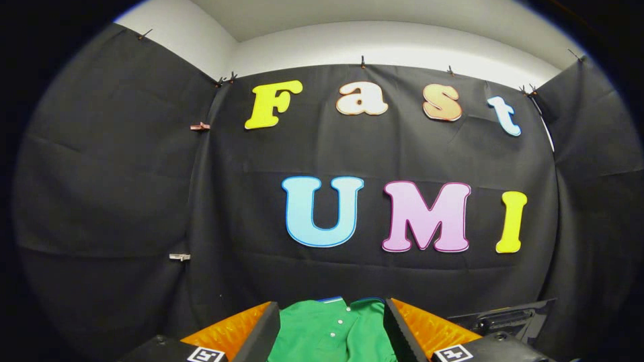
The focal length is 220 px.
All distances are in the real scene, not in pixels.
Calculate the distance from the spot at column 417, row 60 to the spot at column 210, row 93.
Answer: Looks like 116.4 cm.
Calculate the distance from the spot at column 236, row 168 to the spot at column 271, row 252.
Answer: Looks like 46.1 cm.
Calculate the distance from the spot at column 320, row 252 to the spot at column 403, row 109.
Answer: Looks like 81.7 cm.
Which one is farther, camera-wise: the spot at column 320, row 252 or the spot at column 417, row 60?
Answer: It's the spot at column 417, row 60.
